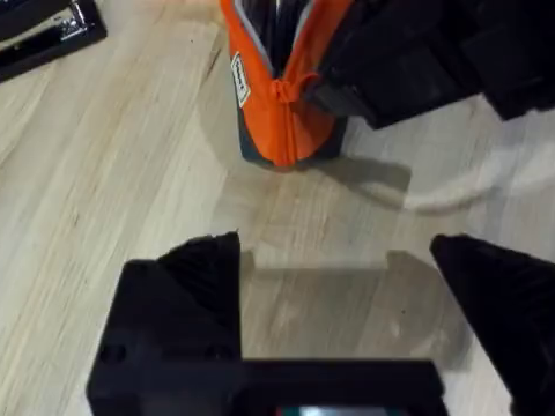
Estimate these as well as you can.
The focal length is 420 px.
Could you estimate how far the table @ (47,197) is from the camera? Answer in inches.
13.2
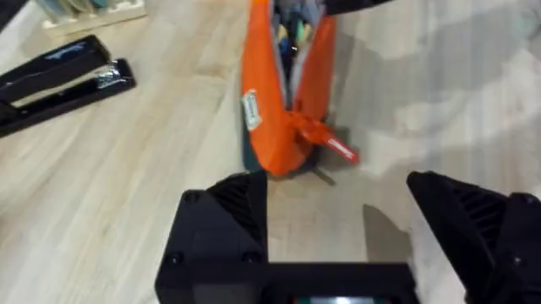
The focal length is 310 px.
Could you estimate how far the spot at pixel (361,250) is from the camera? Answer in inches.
11.2
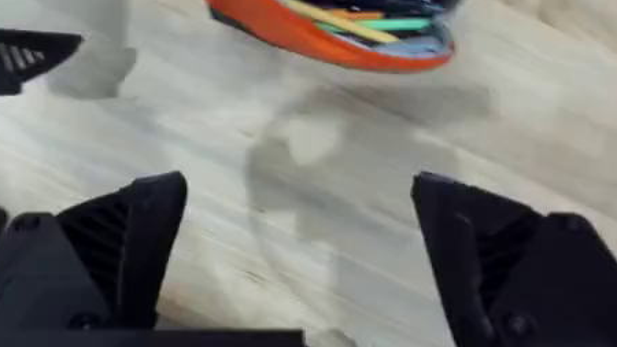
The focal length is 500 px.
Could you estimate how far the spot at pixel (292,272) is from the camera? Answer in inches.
19.7
